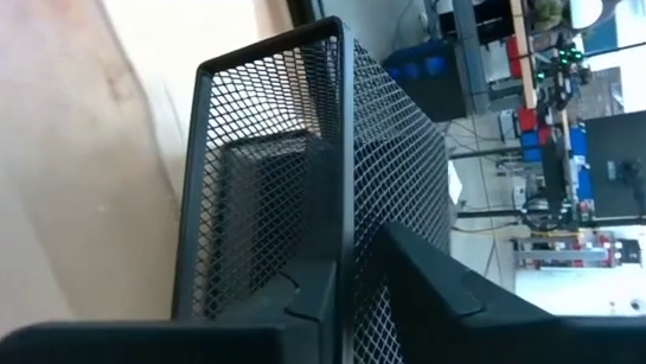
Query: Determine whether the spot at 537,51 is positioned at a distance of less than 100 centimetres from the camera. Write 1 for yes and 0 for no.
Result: 0
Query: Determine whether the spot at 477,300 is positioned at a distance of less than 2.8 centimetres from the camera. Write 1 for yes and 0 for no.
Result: 0
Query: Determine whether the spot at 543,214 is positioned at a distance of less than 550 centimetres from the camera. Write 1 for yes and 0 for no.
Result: 1
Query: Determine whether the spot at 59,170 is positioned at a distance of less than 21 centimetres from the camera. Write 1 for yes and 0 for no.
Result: 1
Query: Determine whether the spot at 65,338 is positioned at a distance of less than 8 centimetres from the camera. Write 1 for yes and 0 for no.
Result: 1
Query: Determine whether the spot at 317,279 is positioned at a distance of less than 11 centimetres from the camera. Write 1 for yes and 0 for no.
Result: 1
